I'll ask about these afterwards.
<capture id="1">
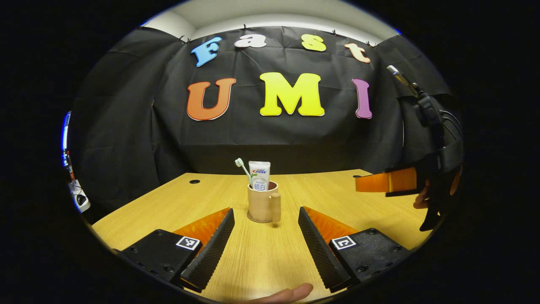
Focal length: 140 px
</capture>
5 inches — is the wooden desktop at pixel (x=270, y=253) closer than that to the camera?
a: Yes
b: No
b
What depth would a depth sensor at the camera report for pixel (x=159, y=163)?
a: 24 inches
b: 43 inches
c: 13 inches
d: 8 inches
a
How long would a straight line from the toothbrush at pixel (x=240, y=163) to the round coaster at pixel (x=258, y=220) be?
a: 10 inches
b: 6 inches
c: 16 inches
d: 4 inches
b
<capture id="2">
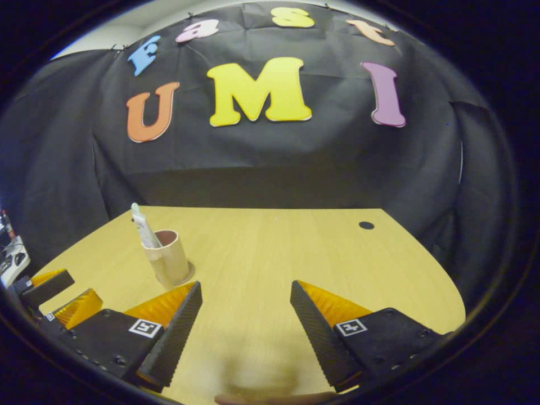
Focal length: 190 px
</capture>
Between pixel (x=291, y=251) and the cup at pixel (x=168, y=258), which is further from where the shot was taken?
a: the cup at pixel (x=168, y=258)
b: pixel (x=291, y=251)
b
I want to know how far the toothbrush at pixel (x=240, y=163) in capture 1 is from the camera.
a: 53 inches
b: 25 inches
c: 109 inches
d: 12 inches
d
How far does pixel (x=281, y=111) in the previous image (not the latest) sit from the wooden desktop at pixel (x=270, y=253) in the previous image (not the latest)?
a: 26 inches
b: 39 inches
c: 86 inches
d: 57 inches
a
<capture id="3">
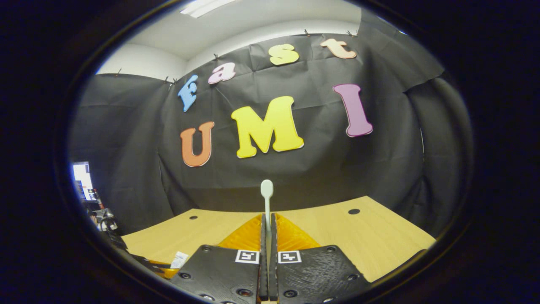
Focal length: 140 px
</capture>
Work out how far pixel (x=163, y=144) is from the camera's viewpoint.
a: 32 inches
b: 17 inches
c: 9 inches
a
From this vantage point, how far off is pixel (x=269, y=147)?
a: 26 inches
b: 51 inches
a
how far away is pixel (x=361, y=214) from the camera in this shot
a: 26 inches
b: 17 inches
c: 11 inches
b
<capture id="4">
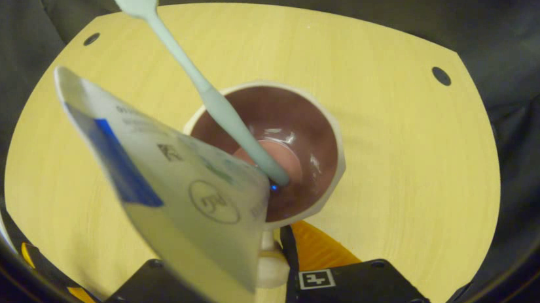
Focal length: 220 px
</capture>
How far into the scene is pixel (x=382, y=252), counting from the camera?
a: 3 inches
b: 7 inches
b
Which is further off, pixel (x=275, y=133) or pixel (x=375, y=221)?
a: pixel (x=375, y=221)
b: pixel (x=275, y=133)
a
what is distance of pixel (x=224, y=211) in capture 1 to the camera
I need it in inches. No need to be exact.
5 inches
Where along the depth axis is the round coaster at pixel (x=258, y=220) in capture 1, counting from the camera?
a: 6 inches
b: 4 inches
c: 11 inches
c
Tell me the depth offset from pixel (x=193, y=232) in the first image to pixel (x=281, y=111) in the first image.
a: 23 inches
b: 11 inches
a
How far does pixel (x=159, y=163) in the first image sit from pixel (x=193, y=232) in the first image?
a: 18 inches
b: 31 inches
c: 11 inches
b
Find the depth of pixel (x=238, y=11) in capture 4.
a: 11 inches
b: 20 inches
a
